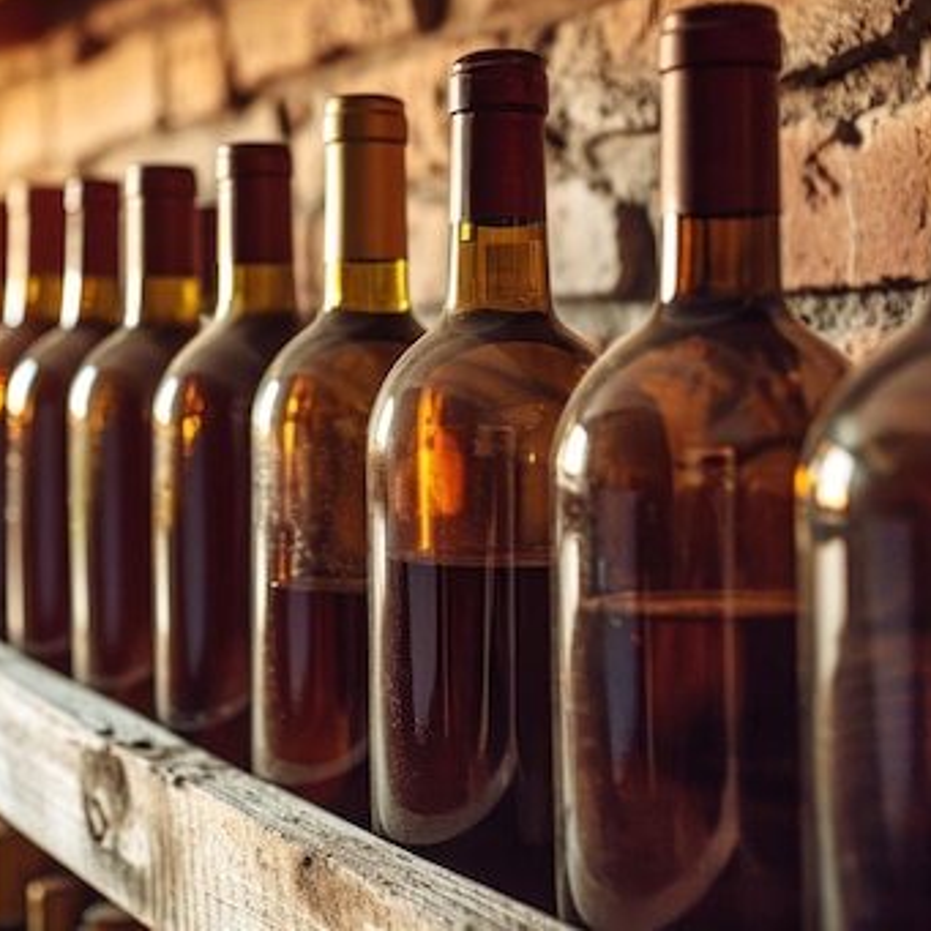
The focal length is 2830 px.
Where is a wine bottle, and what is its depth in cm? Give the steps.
Position in the image: (476, 509)
Opposite edges: (460, 869), (492, 50)
Size in the image = √((492 - 460)² + (869 - 50)²) = 820 px
Real size ≈ 28.2 cm
Depth = focal length · real size / size in the image = 2830 · 28.2 / 820 = 97.3 cm
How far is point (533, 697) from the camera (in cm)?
97.0
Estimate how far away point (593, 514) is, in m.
0.86
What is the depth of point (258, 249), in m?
1.17
